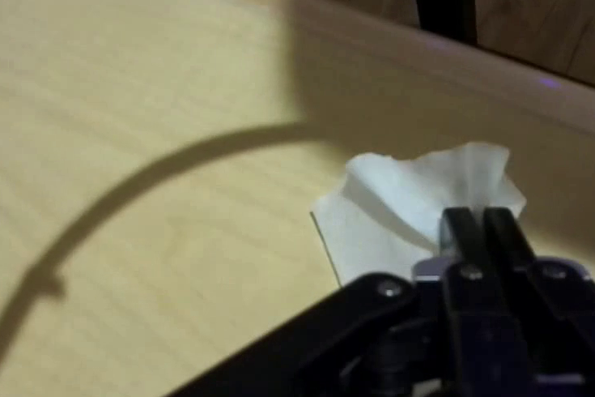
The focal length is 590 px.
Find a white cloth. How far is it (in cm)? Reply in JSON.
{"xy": [376, 215], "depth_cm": 18.3}
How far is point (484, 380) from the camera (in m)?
0.09
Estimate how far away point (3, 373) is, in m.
0.21
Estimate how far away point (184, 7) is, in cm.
27.5
